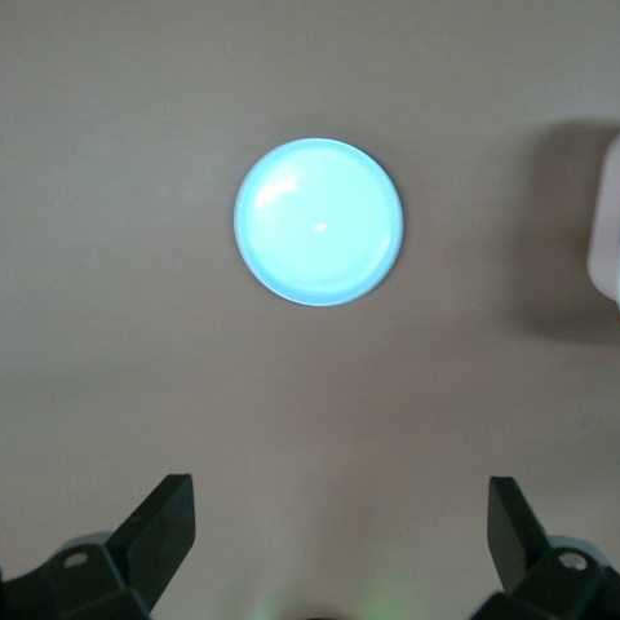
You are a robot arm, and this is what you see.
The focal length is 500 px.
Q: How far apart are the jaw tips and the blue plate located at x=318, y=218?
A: about 445 millimetres
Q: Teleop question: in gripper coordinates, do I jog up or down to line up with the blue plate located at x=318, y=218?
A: up
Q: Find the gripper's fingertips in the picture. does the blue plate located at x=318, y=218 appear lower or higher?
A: higher
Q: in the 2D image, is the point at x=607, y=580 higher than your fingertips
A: no
